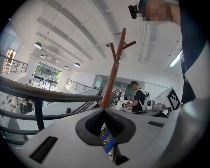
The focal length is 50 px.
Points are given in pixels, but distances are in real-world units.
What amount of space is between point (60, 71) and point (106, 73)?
5355 mm

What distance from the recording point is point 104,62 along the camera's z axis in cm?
372.1

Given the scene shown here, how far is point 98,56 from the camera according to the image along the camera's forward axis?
3.68 m

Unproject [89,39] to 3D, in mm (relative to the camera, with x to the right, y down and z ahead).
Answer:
(-866, -2597, 2223)

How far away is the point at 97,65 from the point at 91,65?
596 mm

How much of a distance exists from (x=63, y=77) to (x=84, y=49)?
4096mm

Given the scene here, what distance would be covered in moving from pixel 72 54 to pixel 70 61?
3.491 feet

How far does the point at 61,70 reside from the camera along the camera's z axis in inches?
180.15

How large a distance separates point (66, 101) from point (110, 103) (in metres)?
1.24

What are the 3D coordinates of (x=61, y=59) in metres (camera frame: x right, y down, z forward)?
(-4.677, -2.695, 4.054)

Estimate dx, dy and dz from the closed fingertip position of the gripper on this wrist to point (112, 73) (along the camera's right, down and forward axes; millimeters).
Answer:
(30, -101, 110)

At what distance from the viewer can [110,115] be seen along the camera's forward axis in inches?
3.00

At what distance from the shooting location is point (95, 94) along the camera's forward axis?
2.95 metres

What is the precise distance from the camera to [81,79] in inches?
177.99

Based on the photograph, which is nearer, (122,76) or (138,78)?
(138,78)

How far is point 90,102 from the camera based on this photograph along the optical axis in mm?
2787

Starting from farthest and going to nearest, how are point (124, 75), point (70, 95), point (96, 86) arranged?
point (96, 86)
point (124, 75)
point (70, 95)

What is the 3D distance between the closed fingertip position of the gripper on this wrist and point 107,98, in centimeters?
9.8

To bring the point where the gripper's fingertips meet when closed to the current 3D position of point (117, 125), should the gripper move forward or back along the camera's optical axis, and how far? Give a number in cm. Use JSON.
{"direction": "back", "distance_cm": 5.1}

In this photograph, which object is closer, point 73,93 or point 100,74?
point 100,74

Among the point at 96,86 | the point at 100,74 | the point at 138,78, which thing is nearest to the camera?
the point at 138,78

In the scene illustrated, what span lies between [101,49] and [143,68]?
3.02 meters

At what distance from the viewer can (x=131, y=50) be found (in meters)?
2.23

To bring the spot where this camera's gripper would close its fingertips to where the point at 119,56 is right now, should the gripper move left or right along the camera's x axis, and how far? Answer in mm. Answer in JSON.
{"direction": "right", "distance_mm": 73}

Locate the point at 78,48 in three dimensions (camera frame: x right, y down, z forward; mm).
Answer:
(-1933, -2751, 3019)

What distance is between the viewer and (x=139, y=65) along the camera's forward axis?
255.4 centimetres

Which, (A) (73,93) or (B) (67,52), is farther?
(A) (73,93)
